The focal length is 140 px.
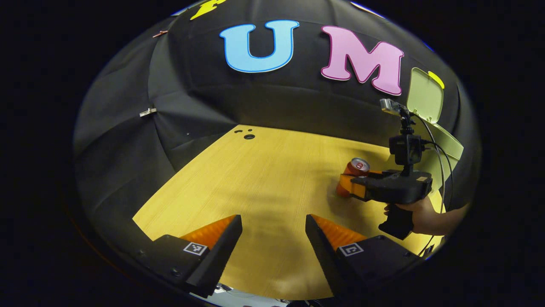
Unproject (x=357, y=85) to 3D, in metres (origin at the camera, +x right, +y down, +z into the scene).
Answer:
(0.316, -0.310, 0.372)

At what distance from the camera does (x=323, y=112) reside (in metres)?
0.516

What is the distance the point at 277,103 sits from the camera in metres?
0.541

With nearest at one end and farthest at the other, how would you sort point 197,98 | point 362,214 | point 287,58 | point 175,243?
point 175,243 → point 362,214 → point 287,58 → point 197,98

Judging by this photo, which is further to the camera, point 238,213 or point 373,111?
point 373,111

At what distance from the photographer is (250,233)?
257 millimetres

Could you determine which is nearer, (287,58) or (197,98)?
(287,58)

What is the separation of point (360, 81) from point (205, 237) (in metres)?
0.616

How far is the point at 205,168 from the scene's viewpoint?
1.433 ft

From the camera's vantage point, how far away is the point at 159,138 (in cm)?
54.9

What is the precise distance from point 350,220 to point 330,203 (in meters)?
0.081

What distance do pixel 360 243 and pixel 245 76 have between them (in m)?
0.626

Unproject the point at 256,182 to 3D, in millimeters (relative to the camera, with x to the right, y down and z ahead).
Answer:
(-48, 83, 393)

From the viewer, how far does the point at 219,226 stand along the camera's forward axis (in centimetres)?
11.6

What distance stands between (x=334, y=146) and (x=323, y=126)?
0.112m

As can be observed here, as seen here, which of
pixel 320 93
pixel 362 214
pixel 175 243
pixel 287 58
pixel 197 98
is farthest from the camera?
pixel 197 98

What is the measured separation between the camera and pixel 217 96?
558 millimetres

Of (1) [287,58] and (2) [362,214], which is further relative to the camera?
(1) [287,58]

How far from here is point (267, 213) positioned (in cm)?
30.5

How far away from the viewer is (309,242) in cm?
23.4

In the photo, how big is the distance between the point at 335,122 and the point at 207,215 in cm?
60.8

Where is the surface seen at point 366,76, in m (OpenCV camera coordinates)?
(0.347, -0.340, 0.329)
